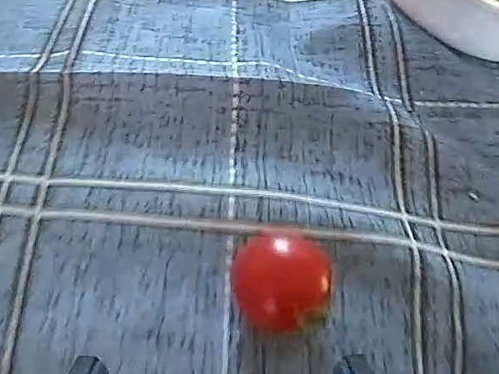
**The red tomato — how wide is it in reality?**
3.2 cm.

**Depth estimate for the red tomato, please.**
15.5 cm.

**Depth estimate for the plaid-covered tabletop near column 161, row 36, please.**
23.2 cm.

